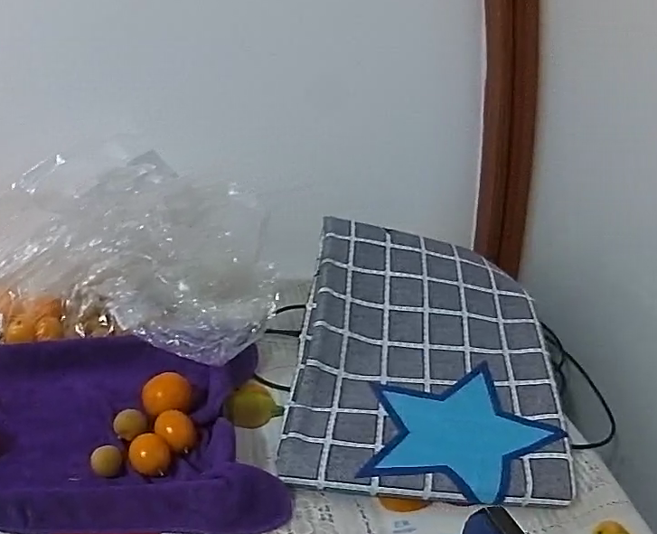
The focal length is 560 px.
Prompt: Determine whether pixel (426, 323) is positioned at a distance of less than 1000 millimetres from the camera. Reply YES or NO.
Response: YES

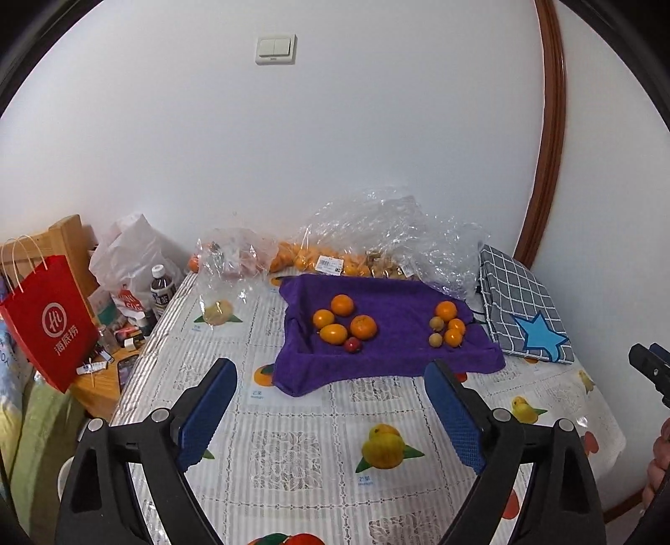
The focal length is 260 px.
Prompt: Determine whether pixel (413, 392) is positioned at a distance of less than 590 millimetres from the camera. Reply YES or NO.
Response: YES

